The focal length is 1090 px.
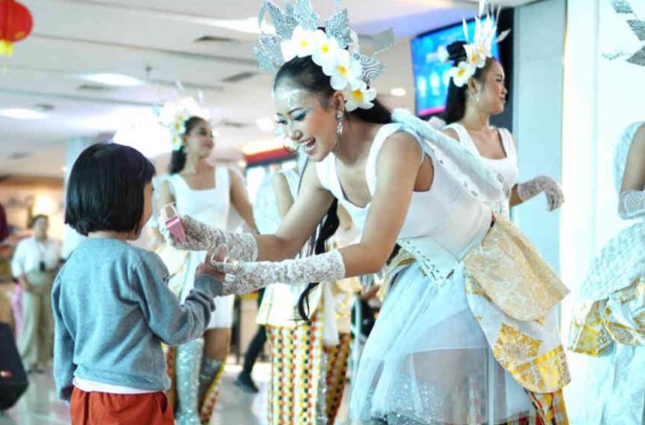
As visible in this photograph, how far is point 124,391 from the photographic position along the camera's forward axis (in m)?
2.40

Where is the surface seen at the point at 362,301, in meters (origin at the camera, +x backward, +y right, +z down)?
(-8.59, 0.32, 0.70)

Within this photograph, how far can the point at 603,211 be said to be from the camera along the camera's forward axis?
20.0 ft

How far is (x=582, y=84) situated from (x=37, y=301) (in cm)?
602

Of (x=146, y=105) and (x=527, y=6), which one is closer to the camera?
(x=527, y=6)

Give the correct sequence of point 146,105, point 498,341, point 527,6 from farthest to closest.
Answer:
1. point 146,105
2. point 527,6
3. point 498,341

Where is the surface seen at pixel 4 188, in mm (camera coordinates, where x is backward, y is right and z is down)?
(-18367, -5324, -410)

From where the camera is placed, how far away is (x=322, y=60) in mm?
2388

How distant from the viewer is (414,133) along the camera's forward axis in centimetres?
241

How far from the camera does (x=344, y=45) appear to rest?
2445 mm

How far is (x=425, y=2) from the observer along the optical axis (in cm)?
669

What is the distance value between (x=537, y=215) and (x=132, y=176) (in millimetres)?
4404

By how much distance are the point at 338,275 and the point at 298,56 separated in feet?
1.76

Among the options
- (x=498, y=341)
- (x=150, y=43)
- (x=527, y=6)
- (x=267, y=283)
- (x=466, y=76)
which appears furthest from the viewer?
(x=150, y=43)

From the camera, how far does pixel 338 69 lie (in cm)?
239

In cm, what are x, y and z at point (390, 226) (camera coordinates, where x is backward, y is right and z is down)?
(-226, 14, 3)

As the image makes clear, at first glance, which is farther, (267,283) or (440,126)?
(440,126)

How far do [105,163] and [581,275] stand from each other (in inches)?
169

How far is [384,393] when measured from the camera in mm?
2473

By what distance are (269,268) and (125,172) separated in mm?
474

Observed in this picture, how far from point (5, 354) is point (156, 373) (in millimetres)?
4013

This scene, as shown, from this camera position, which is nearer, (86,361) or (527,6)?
(86,361)

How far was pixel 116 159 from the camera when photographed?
242cm
